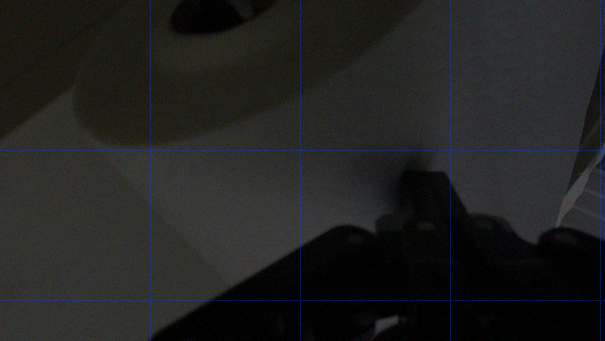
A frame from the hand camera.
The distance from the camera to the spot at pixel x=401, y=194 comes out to 0.165 meters.
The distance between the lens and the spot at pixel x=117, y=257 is 0.271 meters.
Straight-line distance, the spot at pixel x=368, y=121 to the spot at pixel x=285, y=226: 0.044 meters.
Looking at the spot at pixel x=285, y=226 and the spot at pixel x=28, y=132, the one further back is the spot at pixel x=28, y=132.
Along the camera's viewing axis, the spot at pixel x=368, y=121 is 0.149 meters out.
